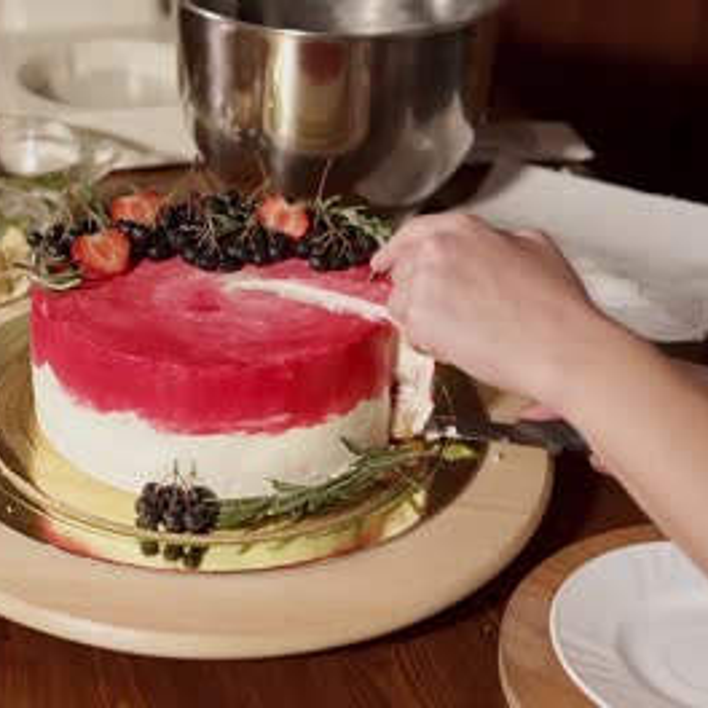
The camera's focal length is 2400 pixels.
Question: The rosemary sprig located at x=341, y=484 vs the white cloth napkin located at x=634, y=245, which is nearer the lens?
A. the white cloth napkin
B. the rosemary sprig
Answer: B.

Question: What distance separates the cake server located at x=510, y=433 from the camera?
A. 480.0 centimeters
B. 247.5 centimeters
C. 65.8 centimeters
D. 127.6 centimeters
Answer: D.

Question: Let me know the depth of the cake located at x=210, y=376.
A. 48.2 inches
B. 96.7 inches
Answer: A.

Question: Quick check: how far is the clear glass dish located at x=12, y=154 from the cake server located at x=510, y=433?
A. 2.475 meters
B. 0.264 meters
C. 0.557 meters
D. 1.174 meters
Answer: C.

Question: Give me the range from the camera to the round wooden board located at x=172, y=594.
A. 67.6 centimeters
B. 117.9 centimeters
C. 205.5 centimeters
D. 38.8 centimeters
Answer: B.

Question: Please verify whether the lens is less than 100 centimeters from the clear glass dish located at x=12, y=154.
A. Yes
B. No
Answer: B.

